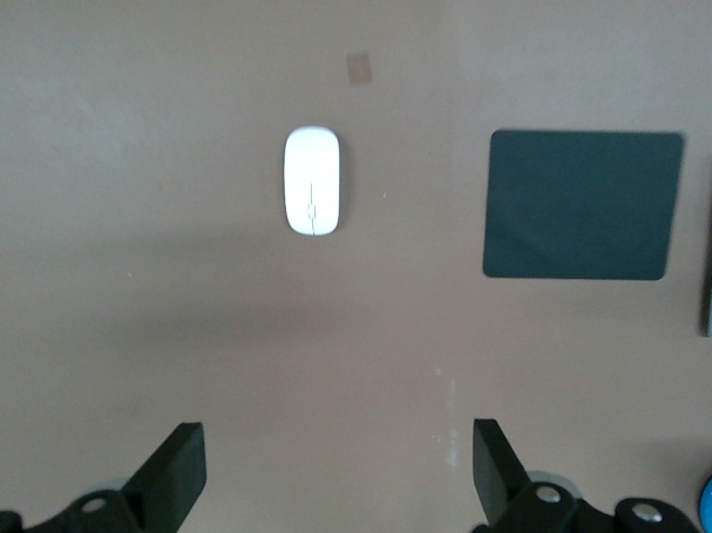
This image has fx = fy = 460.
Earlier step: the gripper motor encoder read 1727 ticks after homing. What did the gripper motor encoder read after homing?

1727 ticks

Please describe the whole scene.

A white computer mouse and a dark rectangular pad with rounded corners sit apart on a plain beige-grey surface. Two black gripper fingers reach in from the bottom of the view. Part of a blue object shows at the lower right, and a thin dark object is cut off at the right edge.

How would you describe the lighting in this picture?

Dim and soft

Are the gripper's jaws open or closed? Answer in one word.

Open

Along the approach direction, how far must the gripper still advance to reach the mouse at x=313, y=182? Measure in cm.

~32.8 cm

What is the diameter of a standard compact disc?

12 centimetres

